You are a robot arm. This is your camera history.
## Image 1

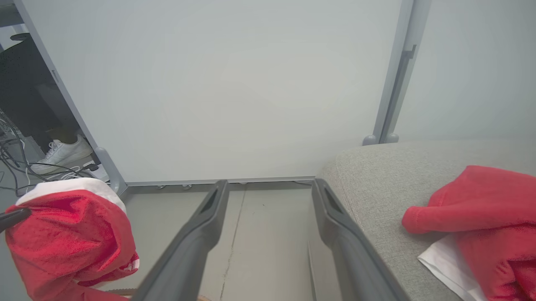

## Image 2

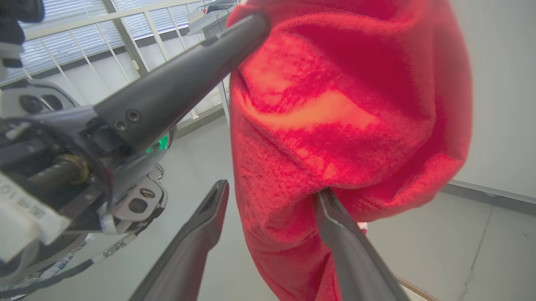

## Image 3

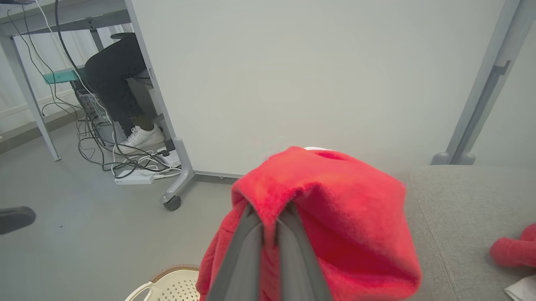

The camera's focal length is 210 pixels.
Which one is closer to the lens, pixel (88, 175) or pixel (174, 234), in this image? pixel (174, 234)
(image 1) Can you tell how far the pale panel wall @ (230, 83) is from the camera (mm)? about 605 mm
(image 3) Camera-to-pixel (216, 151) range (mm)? about 852 mm
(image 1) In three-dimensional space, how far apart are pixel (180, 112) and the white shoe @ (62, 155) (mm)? about 1017 mm
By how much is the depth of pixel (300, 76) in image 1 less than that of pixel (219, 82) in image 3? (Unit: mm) 91 mm
